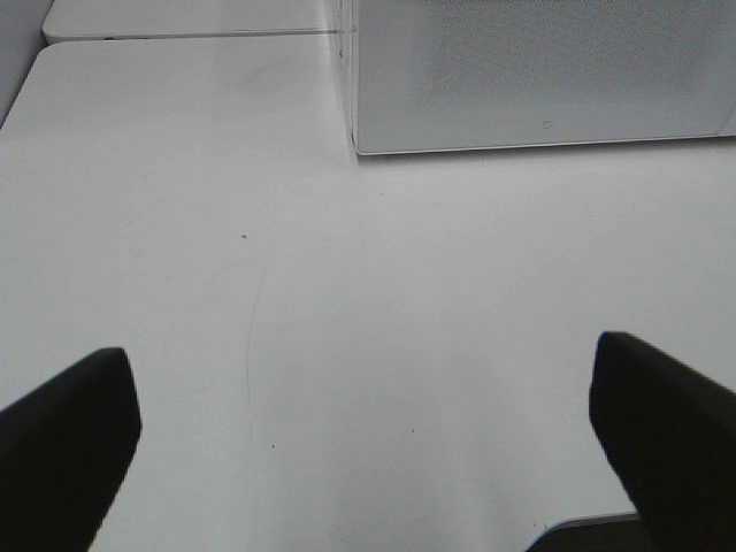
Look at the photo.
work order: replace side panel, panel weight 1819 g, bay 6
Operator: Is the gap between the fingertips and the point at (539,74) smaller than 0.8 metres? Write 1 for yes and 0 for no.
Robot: 1
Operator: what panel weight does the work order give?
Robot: 1819 g
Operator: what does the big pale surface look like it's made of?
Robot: painted metal, by the look of it
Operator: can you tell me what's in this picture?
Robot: a mostly bare, pale grey surface with a few scratches and specks, a grey panel with a textured area at the top right, and two dark gripper fingers at the bottom corners.
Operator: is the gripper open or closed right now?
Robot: it's open
